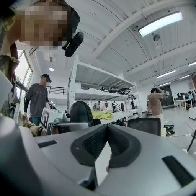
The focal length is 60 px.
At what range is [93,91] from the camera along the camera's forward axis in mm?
803

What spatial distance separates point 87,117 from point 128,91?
4.920ft

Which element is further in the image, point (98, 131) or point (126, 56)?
point (126, 56)

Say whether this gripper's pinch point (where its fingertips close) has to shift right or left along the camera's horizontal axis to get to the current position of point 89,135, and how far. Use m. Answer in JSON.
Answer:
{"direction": "left", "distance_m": 0.021}

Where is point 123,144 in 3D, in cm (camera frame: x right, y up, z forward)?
(3.3, -6.4, 6.1)

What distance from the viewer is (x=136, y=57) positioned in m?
1.763

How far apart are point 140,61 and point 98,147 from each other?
3104 millimetres

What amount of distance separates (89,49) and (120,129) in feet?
7.306

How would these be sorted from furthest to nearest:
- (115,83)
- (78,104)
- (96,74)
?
(115,83) > (96,74) > (78,104)

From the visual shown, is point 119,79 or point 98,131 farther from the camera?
point 119,79

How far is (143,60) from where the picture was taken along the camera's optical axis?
1793mm

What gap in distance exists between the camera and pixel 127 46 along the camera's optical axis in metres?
1.361

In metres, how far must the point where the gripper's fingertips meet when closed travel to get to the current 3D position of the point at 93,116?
0.754

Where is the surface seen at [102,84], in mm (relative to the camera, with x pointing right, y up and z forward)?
(104, 367, 1531)

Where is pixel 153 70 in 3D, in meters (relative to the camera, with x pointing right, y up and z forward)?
(3.210, 1.673, 2.303)

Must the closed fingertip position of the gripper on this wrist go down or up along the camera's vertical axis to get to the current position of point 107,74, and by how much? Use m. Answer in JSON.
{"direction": "up", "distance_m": 0.517}

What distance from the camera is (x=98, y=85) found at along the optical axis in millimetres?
1627

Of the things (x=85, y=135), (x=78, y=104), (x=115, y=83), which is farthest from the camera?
(x=115, y=83)

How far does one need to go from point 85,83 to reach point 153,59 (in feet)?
10.018

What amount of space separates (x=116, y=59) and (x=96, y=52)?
87.0 cm

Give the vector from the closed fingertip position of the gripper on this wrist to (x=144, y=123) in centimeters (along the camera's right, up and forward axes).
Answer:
(62.4, -31.1, 50.7)

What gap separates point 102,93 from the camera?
888 mm

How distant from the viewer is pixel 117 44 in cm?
133.8

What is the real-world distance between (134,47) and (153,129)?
7.732 feet

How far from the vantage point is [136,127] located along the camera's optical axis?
68.9 centimetres

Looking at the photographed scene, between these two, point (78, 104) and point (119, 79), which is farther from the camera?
point (119, 79)

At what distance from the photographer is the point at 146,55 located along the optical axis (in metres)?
1.529
